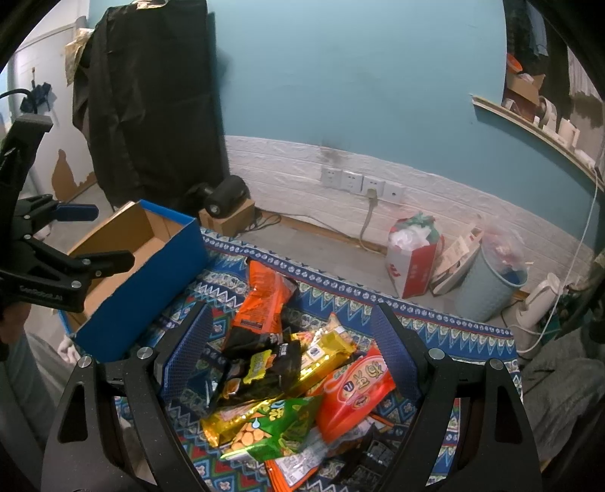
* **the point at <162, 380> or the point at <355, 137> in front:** The point at <162, 380>
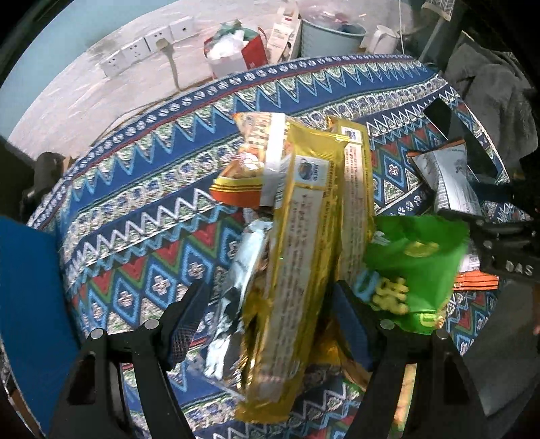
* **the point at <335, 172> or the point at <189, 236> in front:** The point at <335, 172>
